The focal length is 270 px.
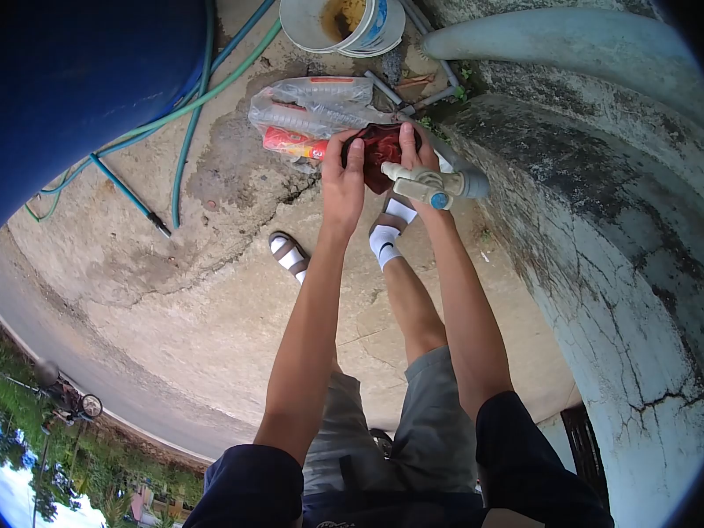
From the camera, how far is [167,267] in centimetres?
104.3

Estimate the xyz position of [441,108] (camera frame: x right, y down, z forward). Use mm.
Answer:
(270, -462, 675)

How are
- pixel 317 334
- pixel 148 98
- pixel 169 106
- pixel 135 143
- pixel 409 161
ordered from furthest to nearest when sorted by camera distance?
1. pixel 135 143
2. pixel 169 106
3. pixel 148 98
4. pixel 409 161
5. pixel 317 334

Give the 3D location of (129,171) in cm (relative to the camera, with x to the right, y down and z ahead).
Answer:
(-83.9, -36.1, 72.1)

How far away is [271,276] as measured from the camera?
103.9 centimetres

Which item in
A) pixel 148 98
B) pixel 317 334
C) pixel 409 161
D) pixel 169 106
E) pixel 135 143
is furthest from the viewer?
pixel 135 143

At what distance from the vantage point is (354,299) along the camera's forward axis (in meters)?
1.11

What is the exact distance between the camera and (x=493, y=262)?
93.1 centimetres

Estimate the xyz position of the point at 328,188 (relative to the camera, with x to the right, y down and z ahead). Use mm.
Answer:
(-29, -96, 334)

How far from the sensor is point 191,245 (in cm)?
97.2

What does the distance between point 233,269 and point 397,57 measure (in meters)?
0.96

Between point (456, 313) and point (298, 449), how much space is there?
0.25 meters

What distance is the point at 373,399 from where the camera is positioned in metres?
1.75

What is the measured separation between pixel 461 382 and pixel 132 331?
2031 millimetres

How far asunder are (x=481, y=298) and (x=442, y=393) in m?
0.20

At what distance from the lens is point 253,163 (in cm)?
78.6

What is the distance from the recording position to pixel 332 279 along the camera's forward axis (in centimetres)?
32.3

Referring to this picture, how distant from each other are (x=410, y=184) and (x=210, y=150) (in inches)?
30.99

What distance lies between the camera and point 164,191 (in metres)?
0.81

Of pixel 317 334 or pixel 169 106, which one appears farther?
pixel 169 106

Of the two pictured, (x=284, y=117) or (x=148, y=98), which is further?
(x=284, y=117)

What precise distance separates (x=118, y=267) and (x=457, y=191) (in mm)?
1559
